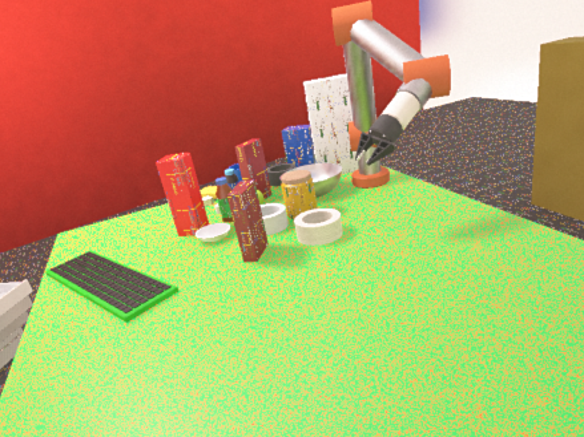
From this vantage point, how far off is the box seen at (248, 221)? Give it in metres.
about 0.99 meters

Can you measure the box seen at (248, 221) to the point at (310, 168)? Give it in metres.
about 0.53 meters

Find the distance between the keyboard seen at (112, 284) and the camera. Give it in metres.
about 1.01 meters

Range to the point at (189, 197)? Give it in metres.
about 1.20 meters

